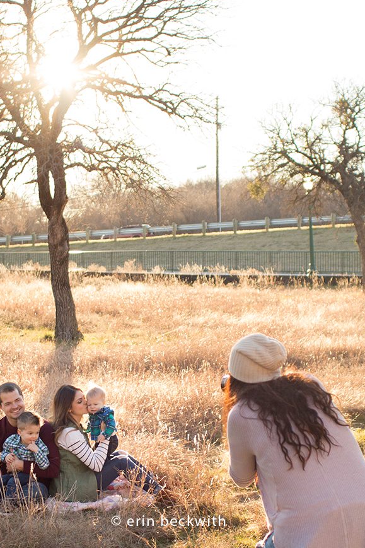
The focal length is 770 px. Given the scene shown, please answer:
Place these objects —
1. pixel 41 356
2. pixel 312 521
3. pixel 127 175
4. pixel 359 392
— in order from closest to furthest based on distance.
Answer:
pixel 312 521
pixel 359 392
pixel 41 356
pixel 127 175

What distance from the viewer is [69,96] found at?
1481 cm

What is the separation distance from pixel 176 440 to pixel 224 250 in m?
36.6

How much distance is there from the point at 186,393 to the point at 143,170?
282 inches

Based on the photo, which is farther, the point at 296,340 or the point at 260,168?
the point at 260,168

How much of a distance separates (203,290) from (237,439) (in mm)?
17709

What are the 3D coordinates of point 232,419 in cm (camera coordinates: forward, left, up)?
(292, -19, -55)

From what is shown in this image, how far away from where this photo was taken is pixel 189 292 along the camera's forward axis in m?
20.0

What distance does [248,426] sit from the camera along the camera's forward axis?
2.89 meters

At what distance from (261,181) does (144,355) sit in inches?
645

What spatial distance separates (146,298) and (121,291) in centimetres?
334

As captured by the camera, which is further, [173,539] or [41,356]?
[41,356]

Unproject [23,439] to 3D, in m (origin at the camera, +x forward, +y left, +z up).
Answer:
(5.24, 1.08, -1.12)

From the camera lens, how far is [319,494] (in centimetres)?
278

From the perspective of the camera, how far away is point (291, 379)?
9.82ft

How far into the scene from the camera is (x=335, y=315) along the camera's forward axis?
1486 cm

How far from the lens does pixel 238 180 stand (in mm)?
67179

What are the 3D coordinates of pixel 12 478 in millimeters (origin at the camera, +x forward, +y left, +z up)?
(5366, 1183, -1425)

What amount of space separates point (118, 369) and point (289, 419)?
737 centimetres

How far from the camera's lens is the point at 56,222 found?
15.5 meters

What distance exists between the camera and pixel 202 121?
1504cm

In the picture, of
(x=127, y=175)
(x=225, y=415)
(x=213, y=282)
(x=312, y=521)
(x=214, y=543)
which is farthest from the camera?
(x=213, y=282)

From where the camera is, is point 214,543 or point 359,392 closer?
point 214,543
